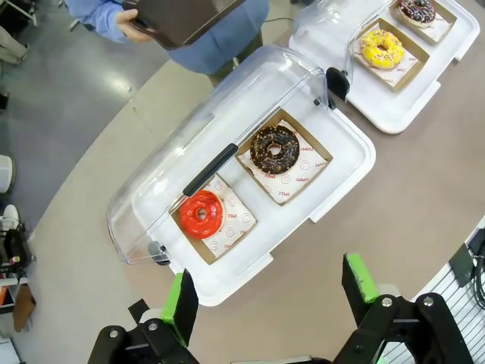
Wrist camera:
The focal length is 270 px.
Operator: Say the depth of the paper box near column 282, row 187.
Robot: 0.511 m.
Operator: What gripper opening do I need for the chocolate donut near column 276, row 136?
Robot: 0.090 m.
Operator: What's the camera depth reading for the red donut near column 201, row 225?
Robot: 0.519 m.
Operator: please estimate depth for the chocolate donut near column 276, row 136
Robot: 0.499 m.
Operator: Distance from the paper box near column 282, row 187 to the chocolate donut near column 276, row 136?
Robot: 0.097 m.
